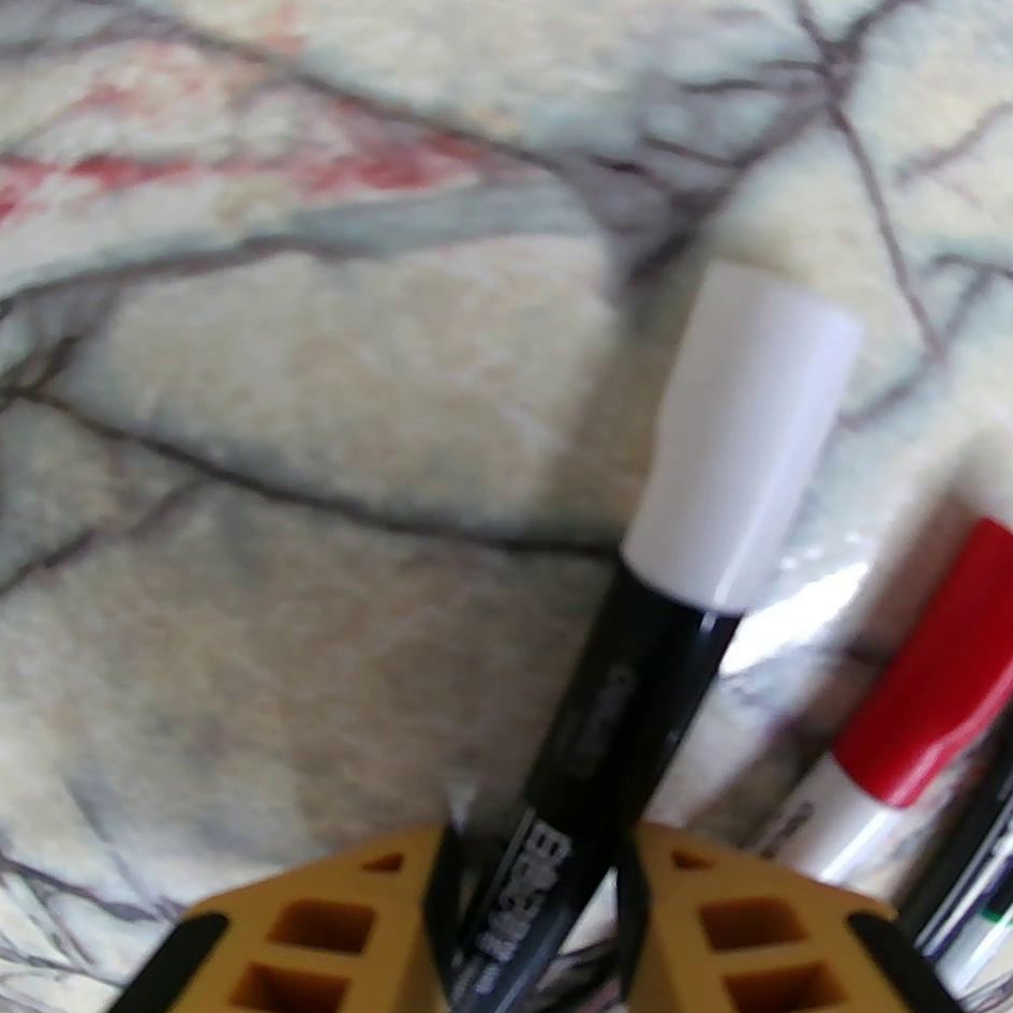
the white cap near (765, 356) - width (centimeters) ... 1.6
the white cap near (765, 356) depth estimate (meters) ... 0.062
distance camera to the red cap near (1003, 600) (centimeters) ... 7.3
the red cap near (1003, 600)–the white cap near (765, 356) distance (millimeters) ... 46
